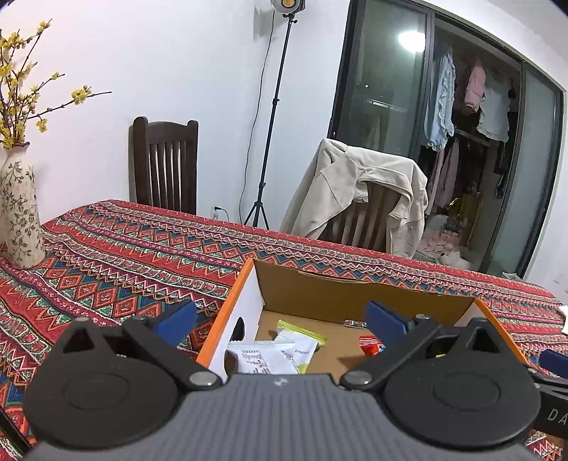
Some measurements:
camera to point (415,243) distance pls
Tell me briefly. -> Looks like 107.4 cm.
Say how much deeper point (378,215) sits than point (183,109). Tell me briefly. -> I'd say 19.4 cm.
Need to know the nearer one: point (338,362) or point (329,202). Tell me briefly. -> Point (338,362) is closest.
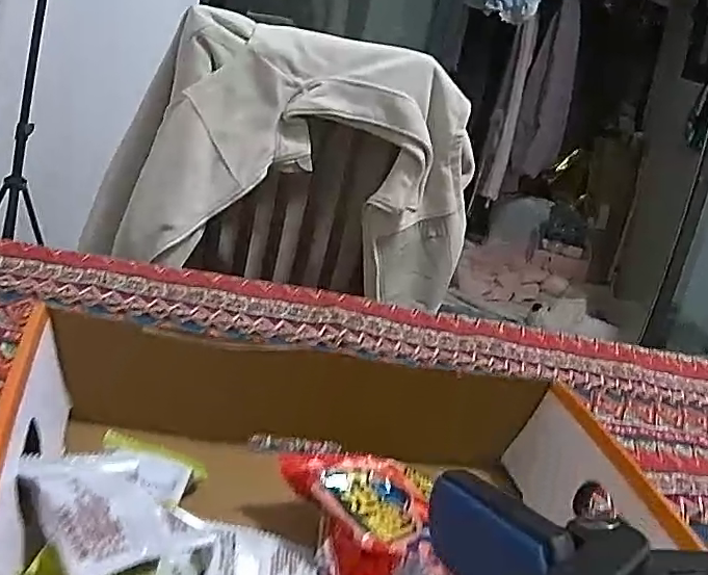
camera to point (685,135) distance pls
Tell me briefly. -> Looks like 360.4 cm.
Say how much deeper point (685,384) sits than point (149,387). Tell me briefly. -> I'd say 35.2 cm.
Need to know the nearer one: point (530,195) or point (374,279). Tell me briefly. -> Point (374,279) is closest.
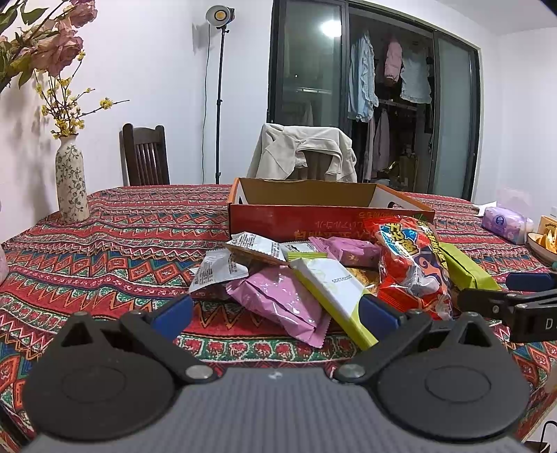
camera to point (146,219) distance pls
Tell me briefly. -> Looks like 47.7 cm.
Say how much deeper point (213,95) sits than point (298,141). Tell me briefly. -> I'd say 41.1 cm.
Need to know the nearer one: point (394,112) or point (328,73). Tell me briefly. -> Point (328,73) is closest.
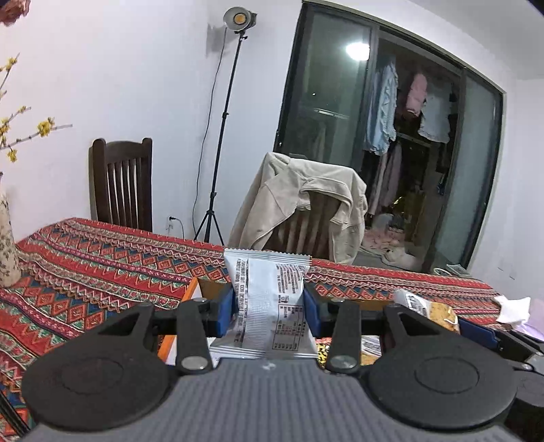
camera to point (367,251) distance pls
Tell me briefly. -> Looks like 289.2 cm.
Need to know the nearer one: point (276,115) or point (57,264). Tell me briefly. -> Point (57,264) is closest.
